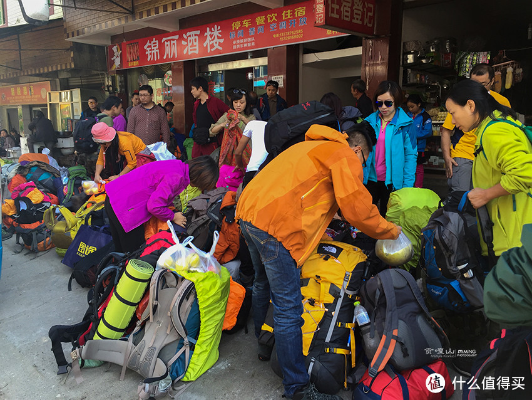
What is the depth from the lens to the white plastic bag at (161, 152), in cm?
488.7
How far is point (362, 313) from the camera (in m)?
2.36
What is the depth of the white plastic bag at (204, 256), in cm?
274.6
